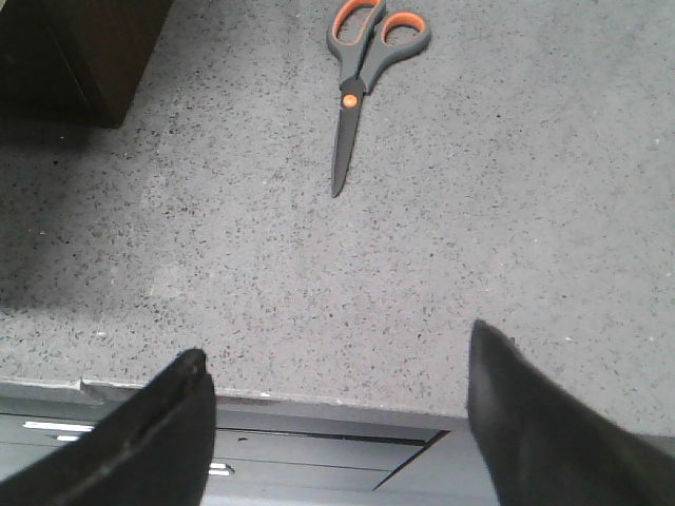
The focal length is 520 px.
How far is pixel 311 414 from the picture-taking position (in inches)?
11.30

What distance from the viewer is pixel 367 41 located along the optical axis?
0.402 meters

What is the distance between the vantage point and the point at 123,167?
33.9 cm

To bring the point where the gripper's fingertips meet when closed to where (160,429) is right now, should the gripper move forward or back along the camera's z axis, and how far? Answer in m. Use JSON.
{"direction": "back", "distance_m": 0.031}

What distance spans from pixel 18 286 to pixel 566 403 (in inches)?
11.88

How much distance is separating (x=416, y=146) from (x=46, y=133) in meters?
0.249

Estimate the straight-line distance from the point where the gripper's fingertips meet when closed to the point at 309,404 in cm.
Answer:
16.7

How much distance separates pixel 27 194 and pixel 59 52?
3.56 inches

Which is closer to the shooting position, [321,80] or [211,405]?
[211,405]

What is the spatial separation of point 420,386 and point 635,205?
19.4 cm

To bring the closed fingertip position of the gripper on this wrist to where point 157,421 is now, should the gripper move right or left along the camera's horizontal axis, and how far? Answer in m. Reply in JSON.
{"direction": "left", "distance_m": 0.031}

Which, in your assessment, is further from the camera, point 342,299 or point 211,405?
point 342,299

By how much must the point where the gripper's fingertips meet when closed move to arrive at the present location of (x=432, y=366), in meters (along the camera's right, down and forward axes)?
(0.051, 0.037, 0.168)

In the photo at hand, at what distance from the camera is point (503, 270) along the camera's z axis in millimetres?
315

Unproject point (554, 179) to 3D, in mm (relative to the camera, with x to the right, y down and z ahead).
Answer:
(148, -41, 351)

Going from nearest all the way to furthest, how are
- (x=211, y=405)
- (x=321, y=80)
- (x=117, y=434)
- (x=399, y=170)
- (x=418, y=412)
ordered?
(x=117, y=434) → (x=211, y=405) → (x=418, y=412) → (x=399, y=170) → (x=321, y=80)

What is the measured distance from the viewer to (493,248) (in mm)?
322

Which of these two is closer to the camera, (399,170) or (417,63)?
(399,170)

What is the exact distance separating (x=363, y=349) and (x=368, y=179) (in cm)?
11.6

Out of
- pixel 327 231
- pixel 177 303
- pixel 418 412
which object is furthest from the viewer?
pixel 327 231

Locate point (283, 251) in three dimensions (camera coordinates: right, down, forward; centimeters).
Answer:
(-3.1, 0.6, 31.5)

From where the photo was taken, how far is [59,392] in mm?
274

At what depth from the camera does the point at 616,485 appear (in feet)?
0.207

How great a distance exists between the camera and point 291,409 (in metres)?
0.281

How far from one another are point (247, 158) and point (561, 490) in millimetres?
302

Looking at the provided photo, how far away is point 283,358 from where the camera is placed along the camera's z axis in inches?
11.10

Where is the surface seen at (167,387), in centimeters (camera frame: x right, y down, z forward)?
(-3.0, 2.6, 9.3)
